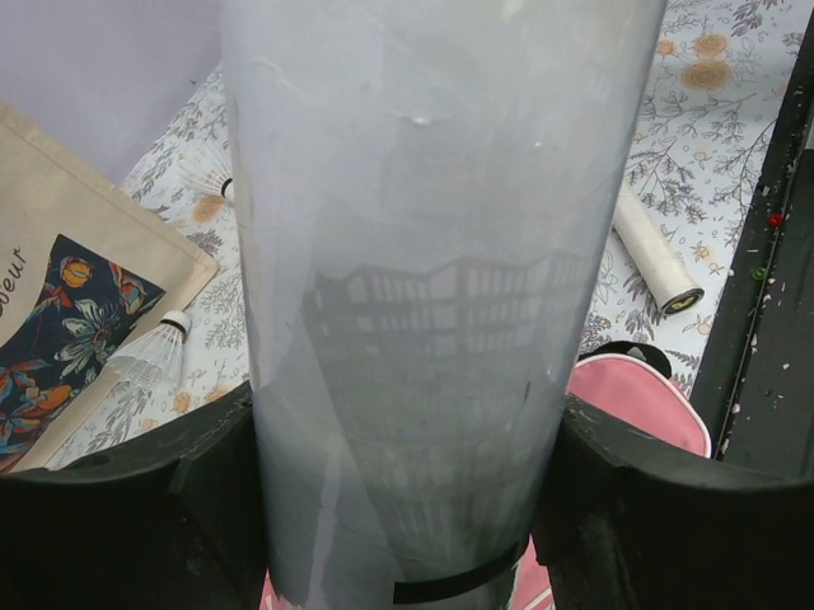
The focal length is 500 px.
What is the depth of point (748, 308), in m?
0.34
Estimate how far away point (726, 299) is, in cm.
35.2
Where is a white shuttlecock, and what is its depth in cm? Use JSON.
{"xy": [148, 362], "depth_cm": 43.1}
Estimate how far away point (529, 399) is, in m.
0.08
